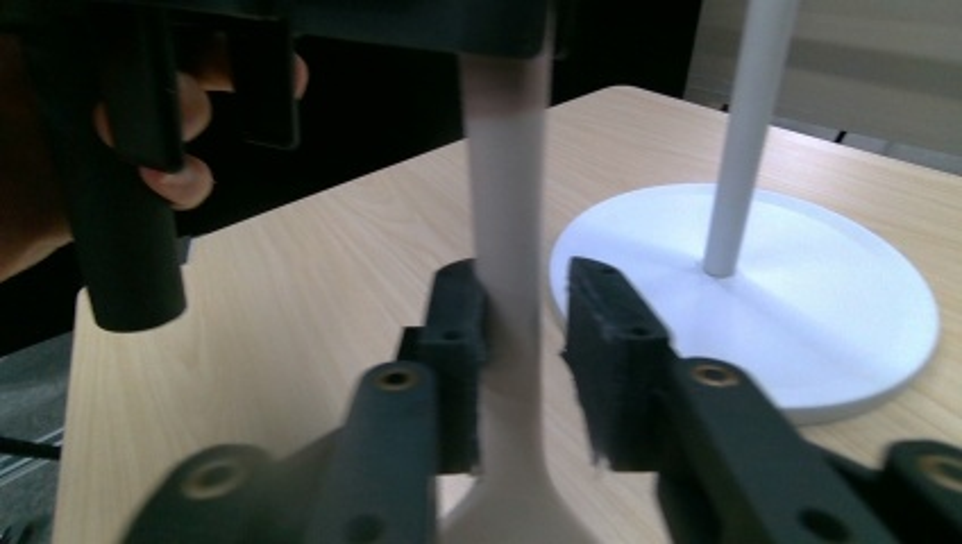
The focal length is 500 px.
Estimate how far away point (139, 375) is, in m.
0.307
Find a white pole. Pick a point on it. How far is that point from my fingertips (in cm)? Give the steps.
Where the fingertips would meet: pixel (519, 300), depth ≈ 11.2 cm
White pole: pixel (765, 39), depth ≈ 21.6 cm
Ahead = object depth − fingertip depth = 21.6 − 11.2 = 10.4 cm
Right of the fingertips ≈ 11.7 cm
Down from the fingertips ≈ -10.9 cm
Distance = √(ahead² + right² + down²) = √(10.4² + 11.7² + (-10.9)²) = 19.1 cm
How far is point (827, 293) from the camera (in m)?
0.275
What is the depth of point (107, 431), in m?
0.274
